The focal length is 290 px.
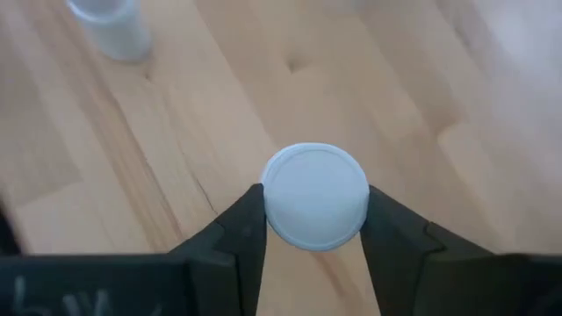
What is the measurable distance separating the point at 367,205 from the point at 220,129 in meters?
0.17

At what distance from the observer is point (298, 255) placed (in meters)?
0.22

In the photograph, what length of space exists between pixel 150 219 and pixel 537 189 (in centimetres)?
34.4

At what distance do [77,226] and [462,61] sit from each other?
37.3 centimetres

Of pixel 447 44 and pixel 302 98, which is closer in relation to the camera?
pixel 302 98

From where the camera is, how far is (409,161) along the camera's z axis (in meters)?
0.25

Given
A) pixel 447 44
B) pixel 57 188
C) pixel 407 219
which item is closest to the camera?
pixel 407 219

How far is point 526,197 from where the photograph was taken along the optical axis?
0.26 m

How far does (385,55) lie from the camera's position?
0.909 feet

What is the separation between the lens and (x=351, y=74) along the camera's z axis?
266 mm

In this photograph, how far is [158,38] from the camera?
244mm

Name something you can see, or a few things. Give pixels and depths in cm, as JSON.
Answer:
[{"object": "pill bottle", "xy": [315, 195], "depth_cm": 9.4}]

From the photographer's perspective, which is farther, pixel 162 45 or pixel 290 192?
pixel 162 45

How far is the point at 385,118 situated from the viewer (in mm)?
260

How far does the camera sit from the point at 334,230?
93 mm

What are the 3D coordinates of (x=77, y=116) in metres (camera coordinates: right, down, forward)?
(-0.157, -0.033, 0.218)

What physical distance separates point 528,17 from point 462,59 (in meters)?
0.11

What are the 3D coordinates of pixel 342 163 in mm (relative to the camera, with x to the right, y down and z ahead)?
(21, 2, 98)
